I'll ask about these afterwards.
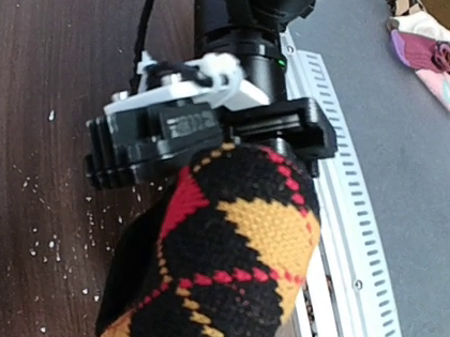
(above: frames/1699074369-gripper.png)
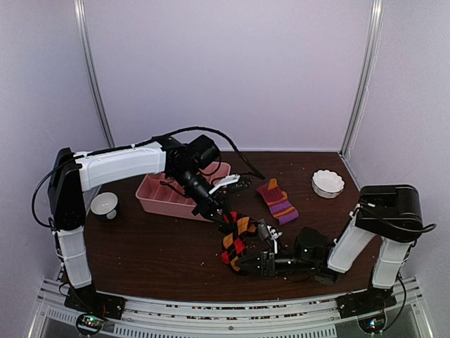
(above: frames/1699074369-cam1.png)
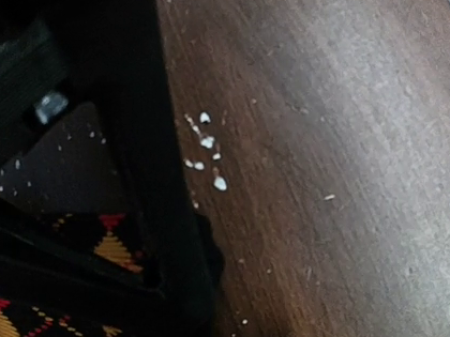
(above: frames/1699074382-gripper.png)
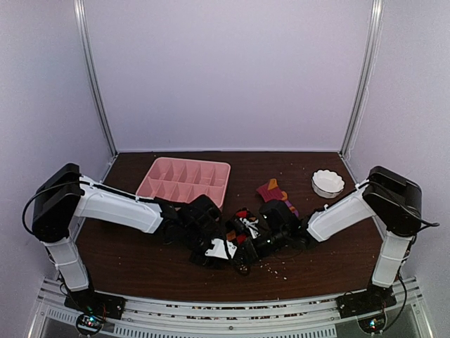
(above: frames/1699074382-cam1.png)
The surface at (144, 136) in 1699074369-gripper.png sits 112 mm from the camera.
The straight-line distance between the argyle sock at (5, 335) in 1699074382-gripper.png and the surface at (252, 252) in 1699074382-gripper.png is 109 mm.
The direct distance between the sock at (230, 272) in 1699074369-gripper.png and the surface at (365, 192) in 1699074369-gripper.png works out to 348 mm.
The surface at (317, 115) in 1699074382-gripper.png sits 115 mm from the camera.
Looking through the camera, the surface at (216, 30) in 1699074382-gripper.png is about 125 mm away.
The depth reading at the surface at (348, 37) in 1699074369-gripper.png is 489 mm.
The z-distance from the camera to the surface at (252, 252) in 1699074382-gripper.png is 115 mm.
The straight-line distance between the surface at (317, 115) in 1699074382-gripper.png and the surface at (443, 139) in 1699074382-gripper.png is 44 mm.
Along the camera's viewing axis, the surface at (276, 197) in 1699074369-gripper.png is 71 mm out.
